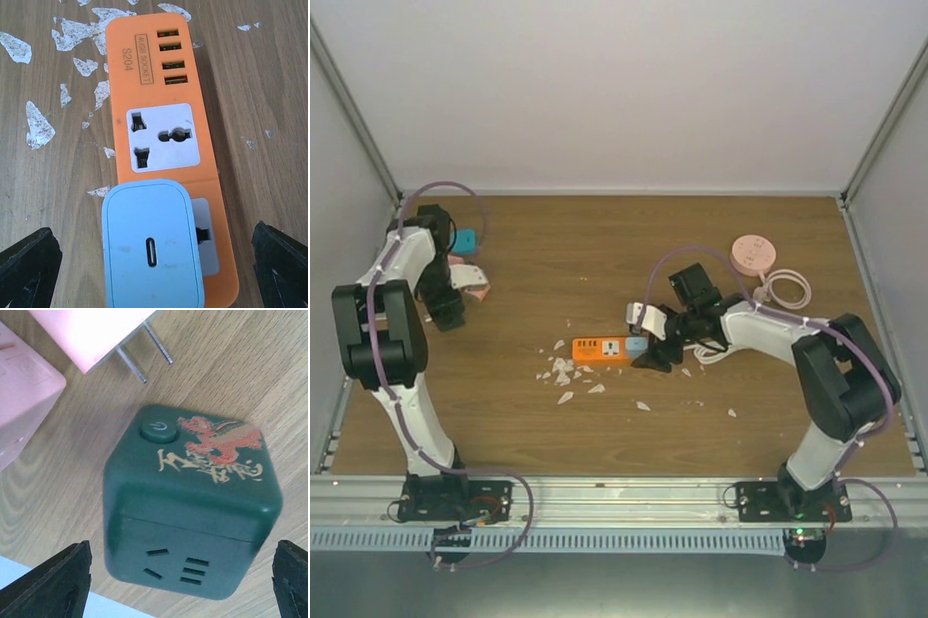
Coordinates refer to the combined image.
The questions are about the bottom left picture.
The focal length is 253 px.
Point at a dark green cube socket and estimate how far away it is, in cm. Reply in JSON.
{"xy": [193, 502], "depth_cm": 7.3}
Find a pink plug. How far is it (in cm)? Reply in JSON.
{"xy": [87, 329], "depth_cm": 7.6}
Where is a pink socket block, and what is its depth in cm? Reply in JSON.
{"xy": [4, 393], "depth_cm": 8.4}
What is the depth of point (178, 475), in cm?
7.5
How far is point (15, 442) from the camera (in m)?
0.108
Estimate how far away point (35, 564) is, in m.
0.214
